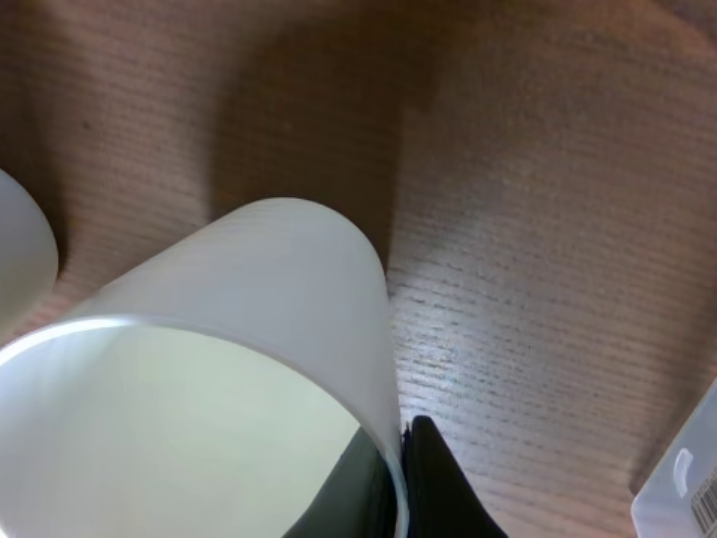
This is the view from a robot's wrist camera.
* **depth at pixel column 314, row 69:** 127 mm.
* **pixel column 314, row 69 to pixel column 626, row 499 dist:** 193 mm.
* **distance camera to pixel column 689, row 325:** 146 mm.
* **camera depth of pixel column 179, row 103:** 136 mm.
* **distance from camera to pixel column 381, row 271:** 145 mm.
